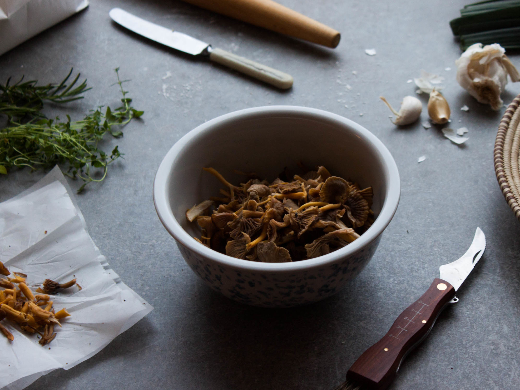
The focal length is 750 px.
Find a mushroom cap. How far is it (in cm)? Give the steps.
Pixel: (327, 242)
Opposite edges: (306, 252), (352, 230)
Apparent span = √((352 - 306)² + (252 - 230)²) = 51 px
Physical span ≈ 3.5 cm
Distance from the camera = focal length × physical span / apparent span = 750 × 3.5 / 51 = 51.5 cm
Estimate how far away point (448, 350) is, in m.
0.54
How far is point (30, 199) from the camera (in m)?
0.60
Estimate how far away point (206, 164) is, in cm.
57.2
